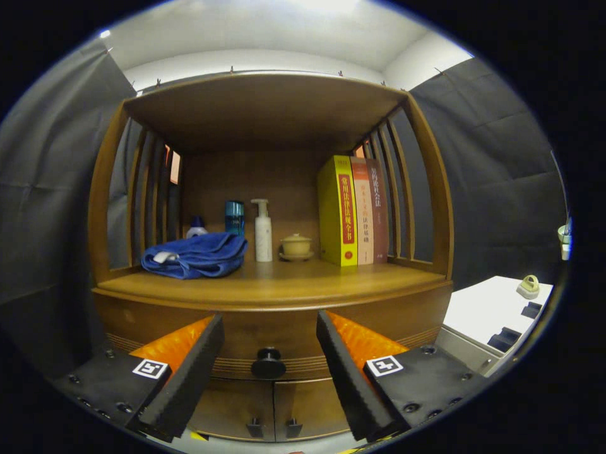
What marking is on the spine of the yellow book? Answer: Its spine has a red panel with yellow Chinese characters.
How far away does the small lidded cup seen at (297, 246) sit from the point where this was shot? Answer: Roughly 20 inches.
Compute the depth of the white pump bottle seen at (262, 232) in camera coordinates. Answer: It's about 21 inches away.
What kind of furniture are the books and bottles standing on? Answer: They are standing on a wooden cabinet with an open shelf.
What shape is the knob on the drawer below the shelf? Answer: The drawer knob is round.
